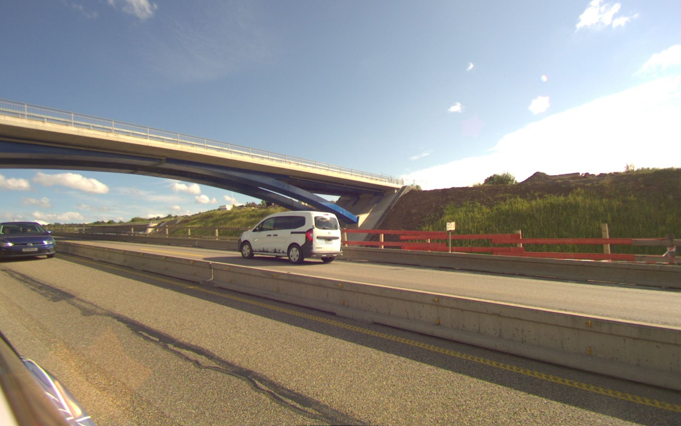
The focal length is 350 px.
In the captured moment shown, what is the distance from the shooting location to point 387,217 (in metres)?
52.9

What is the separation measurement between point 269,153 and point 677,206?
1549 inches

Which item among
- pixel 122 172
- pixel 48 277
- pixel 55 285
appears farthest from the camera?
pixel 122 172

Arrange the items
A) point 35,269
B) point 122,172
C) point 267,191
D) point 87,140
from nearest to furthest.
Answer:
point 35,269
point 87,140
point 122,172
point 267,191

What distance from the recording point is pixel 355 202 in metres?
62.5

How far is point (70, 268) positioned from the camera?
10920mm

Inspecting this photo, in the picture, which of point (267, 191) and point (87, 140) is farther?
point (267, 191)

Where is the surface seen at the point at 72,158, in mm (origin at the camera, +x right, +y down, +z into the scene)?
(-19912, -3936, 26801)

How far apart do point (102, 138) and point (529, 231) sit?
39.7 meters

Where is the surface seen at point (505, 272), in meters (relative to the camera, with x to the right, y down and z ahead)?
(4.89, 1.68, 10.19)

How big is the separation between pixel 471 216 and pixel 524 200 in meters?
6.38

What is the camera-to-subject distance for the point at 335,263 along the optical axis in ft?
34.7

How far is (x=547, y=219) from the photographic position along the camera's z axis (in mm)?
38172

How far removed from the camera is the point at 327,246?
1079 centimetres

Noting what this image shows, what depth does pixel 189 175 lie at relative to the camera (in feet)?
125

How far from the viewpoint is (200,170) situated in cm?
3434

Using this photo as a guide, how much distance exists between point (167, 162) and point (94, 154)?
224 inches

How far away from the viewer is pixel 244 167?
3704 centimetres

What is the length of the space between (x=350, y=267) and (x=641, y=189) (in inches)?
1607

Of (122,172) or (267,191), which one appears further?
(267,191)

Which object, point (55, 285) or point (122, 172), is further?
point (122, 172)

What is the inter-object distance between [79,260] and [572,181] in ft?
158

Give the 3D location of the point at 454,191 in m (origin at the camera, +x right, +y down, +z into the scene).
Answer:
(17.67, -2.91, 52.62)
